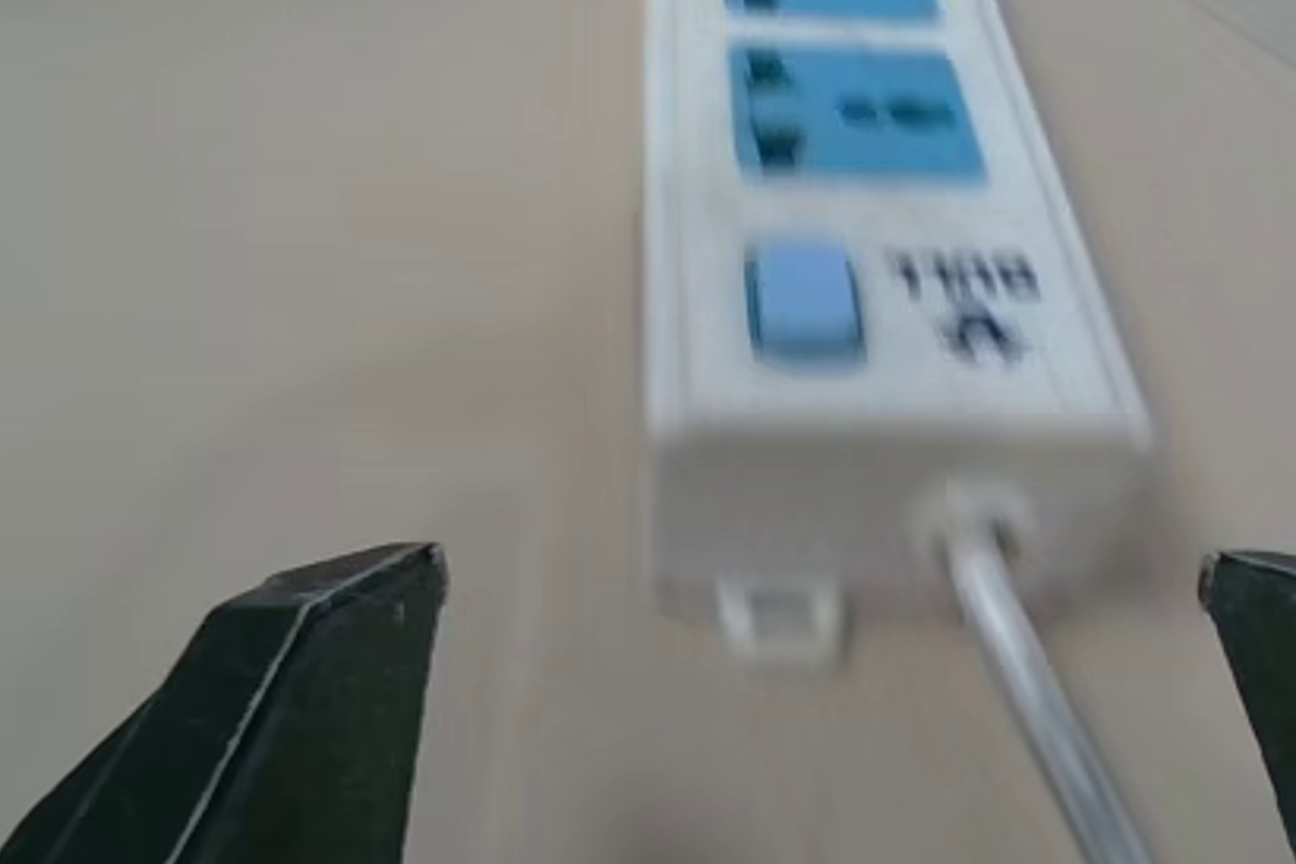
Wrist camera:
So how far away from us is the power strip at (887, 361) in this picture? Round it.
The power strip at (887, 361) sits 15 centimetres from the camera.
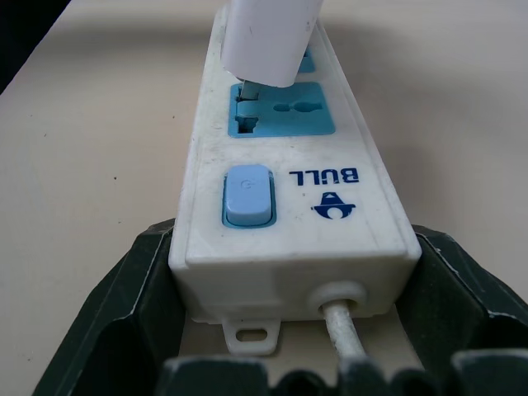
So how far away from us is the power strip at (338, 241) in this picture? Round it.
The power strip at (338, 241) sits 7 centimetres from the camera.
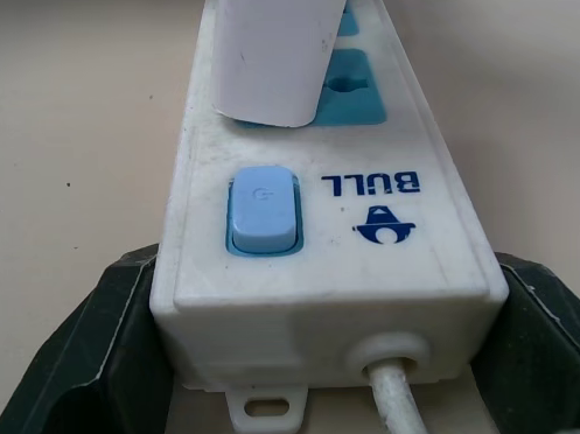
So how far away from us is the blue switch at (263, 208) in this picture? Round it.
The blue switch at (263, 208) sits 8 centimetres from the camera.
